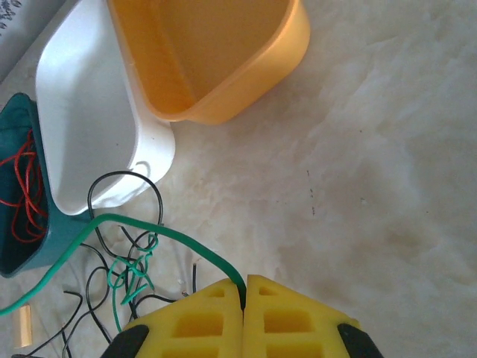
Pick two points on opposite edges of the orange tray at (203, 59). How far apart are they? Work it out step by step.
Real size: about 16.8 cm
Edge pixels: (124, 62), (299, 62)
Size in the image = 299 - 124 = 175 px
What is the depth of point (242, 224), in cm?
27.9
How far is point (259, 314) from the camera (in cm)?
6.8
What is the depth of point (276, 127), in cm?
26.9
